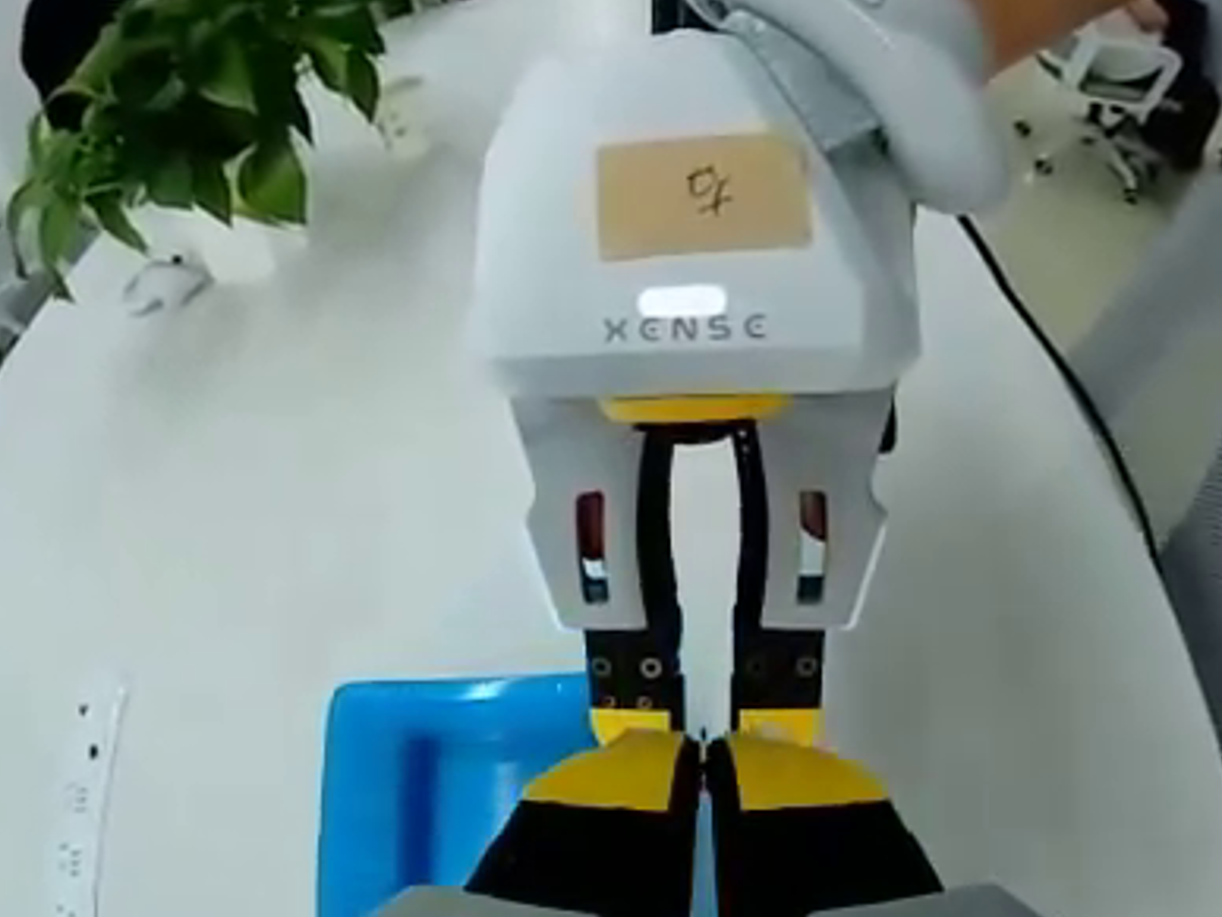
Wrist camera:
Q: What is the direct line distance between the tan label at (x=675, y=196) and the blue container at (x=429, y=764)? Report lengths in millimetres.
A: 260 millimetres
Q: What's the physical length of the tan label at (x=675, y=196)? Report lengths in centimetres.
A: 2.6 centimetres
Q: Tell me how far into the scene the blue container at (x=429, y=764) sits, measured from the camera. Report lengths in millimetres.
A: 241 millimetres
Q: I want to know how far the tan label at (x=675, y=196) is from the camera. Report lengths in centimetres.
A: 7.7 centimetres
